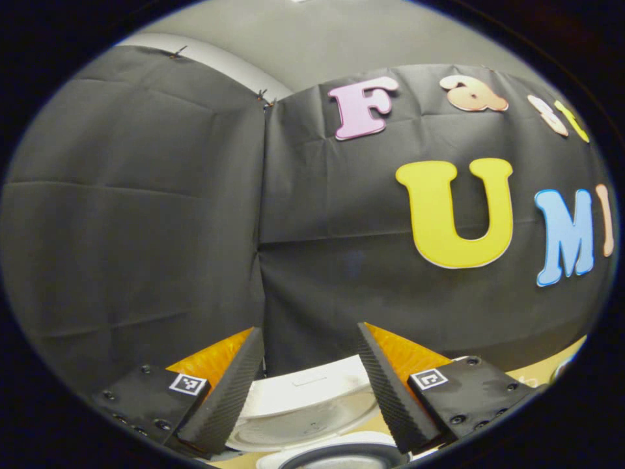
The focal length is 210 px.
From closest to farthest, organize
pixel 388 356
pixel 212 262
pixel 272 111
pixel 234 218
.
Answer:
1. pixel 388 356
2. pixel 212 262
3. pixel 234 218
4. pixel 272 111

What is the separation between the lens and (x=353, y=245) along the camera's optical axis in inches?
24.74

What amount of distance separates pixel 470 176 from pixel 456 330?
506 mm

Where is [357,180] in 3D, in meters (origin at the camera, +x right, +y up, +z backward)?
(0.145, 0.195, -0.635)

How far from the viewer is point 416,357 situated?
8.7 cm

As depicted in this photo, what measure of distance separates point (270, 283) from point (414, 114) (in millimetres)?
883

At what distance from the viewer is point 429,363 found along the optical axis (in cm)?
7.7

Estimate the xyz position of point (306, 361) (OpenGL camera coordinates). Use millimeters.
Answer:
(-18, -564, -672)

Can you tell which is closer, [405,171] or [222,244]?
[405,171]

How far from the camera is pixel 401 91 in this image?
56.6 cm

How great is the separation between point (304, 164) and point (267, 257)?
433 millimetres

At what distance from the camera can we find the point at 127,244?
371mm

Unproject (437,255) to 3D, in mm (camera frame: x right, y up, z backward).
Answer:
(341, -62, -490)

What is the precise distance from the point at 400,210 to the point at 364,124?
0.386m

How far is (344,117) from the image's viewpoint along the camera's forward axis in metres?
0.692

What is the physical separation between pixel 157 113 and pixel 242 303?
82.1cm

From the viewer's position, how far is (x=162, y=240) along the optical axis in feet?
1.540

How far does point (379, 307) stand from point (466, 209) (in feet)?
1.355

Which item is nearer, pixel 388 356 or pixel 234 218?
pixel 388 356

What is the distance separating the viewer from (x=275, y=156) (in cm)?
84.1

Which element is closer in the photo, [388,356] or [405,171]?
[388,356]

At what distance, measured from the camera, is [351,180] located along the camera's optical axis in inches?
25.45

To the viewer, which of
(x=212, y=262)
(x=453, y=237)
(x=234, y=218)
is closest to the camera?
(x=453, y=237)
